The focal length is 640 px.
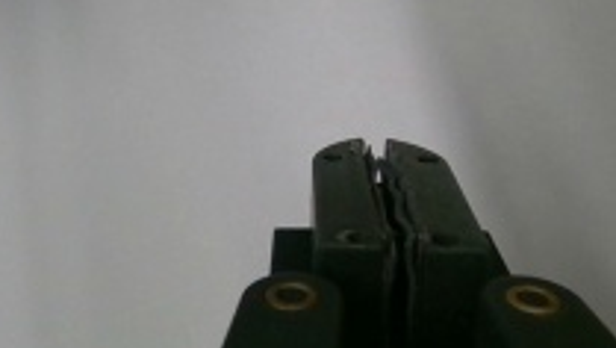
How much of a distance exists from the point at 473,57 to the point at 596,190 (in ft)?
0.17

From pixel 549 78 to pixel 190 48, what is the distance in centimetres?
11.2

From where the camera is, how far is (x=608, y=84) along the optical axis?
178mm

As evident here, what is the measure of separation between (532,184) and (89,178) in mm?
133

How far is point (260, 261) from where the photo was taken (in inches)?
7.23

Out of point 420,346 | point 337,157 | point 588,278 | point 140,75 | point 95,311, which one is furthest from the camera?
point 140,75

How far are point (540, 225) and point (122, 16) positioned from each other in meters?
0.15

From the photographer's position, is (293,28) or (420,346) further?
(293,28)

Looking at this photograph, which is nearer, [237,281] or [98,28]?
[237,281]

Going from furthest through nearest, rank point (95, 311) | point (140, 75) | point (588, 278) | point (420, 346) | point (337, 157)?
point (140, 75) > point (95, 311) > point (588, 278) > point (337, 157) > point (420, 346)

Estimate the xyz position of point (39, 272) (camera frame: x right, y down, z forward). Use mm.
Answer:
(-82, 30, 198)

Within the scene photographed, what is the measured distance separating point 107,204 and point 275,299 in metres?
0.14

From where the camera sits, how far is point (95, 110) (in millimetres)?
210

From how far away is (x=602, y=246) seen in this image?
0.546 ft

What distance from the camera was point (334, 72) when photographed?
0.643ft

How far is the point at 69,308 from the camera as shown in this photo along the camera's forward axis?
192mm

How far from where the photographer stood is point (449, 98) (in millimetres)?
186

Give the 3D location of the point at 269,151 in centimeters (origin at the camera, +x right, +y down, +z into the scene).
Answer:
(-1.1, -0.7, 19.3)

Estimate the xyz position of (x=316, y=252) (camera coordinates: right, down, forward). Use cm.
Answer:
(0.1, 0.9, 7.7)

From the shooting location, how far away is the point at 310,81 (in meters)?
0.20

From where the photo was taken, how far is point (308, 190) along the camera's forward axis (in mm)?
187

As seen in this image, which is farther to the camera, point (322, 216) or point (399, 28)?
point (399, 28)

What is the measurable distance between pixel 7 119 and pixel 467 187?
153 mm
